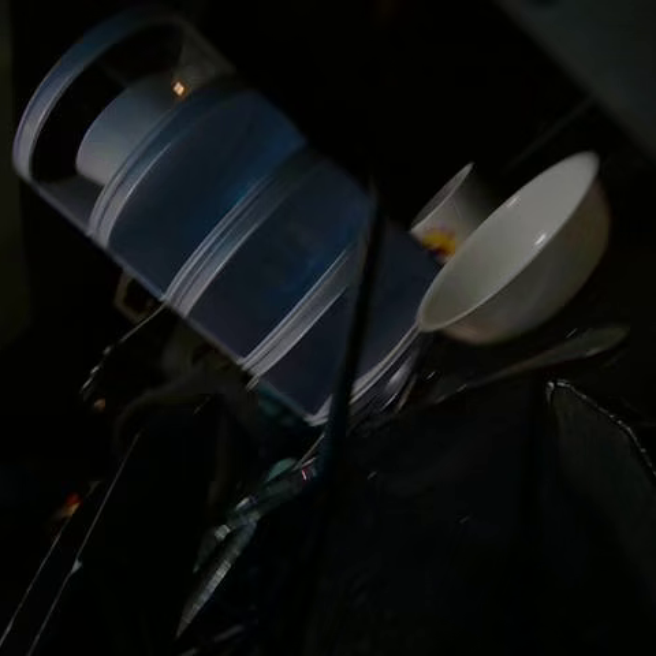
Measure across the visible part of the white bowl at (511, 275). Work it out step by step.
True size ≈ 12.8 cm
Endpoints: (452, 335), (600, 187)
Size in pixels = sqrt((600 - 452)^2 + (335 - 187)^2) = 209 px
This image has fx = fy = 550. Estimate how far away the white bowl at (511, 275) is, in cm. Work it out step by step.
Depth = focal length * true size / size in pixels = 550 * 12.8 / 209 = 33.7 cm
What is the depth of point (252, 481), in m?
0.622
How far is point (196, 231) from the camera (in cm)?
56.3
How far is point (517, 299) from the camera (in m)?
0.328
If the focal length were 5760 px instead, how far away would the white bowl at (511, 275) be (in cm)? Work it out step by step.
Depth = focal length * true size / size in pixels = 5760 * 12.8 / 209 = 352.8 cm
